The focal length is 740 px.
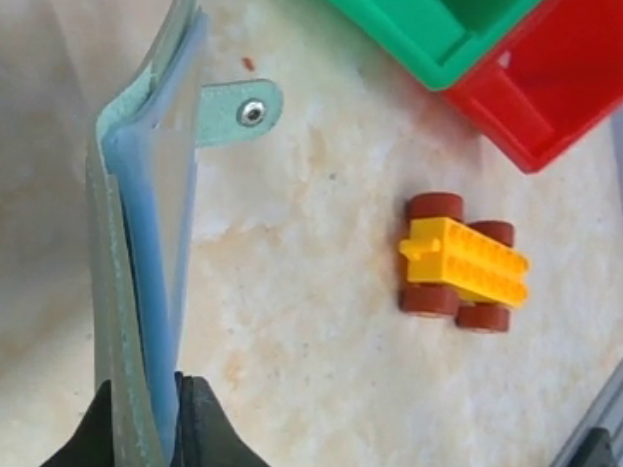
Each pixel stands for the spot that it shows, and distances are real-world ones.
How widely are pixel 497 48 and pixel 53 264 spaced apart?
24.3 cm

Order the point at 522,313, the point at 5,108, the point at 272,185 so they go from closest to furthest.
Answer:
the point at 5,108, the point at 272,185, the point at 522,313

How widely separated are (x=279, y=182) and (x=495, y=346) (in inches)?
9.09

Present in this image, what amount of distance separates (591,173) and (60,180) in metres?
0.523

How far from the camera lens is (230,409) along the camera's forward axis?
289mm

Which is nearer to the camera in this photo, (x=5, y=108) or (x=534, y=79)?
(x=5, y=108)

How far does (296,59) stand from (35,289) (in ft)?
0.563

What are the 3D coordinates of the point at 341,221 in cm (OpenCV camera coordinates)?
(1.2, -0.5, 36.2)

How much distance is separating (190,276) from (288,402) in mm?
80

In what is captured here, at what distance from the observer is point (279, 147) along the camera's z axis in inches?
12.88

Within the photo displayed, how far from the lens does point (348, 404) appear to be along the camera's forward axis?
14.03 inches

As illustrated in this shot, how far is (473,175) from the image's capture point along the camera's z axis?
48.1 cm

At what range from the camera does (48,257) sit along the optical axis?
225 millimetres

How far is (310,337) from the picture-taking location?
1.102 ft

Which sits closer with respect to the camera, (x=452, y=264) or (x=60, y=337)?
(x=60, y=337)

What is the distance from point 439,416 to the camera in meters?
0.430

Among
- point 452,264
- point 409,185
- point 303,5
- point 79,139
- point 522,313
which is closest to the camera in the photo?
point 79,139

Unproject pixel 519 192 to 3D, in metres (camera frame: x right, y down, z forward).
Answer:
(0.134, -0.026, 0.535)

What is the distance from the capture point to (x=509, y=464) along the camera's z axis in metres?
0.504

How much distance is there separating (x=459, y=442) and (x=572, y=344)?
19.7cm

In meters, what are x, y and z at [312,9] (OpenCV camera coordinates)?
(-0.002, -0.101, 0.353)

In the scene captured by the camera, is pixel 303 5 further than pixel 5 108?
Yes

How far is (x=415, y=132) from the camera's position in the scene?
0.425 metres
